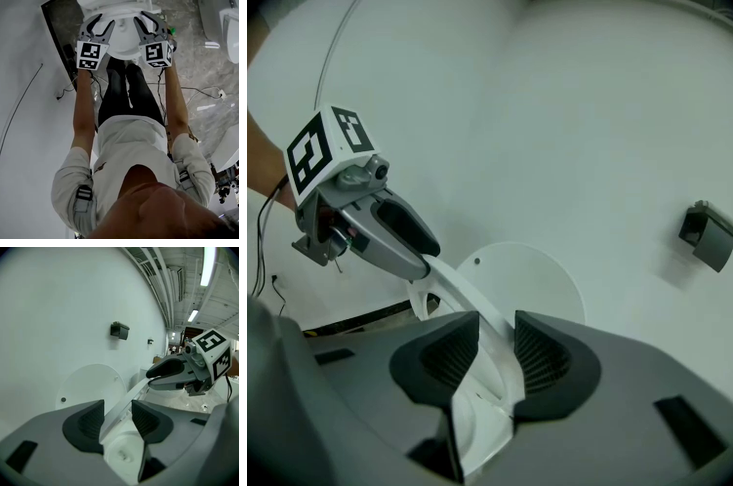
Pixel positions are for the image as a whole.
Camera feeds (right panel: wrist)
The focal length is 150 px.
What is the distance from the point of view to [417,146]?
22.92 inches

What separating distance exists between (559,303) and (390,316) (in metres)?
1.021

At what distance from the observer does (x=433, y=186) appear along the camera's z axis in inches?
29.29

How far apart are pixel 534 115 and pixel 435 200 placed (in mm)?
655

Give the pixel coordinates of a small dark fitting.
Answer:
(711, 235)

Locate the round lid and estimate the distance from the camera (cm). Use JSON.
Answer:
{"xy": [530, 278], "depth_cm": 28.7}

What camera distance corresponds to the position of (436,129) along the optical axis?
0.598 metres

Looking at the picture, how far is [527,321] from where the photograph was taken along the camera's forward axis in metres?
0.092

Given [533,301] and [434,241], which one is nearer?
[434,241]

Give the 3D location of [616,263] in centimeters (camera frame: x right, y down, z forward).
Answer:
(40.8, 7.0, 38.0)

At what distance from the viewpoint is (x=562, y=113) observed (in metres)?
0.417

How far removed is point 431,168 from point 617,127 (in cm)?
81.6

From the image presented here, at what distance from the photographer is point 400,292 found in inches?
33.10

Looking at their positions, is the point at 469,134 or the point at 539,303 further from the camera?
the point at 469,134

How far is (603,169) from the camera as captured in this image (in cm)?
37.0

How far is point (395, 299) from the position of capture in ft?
2.714

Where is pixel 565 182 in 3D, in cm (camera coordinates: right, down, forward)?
(26.5, -21.7, 45.9)

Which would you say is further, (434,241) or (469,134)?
(469,134)

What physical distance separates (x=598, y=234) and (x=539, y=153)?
1.227 ft
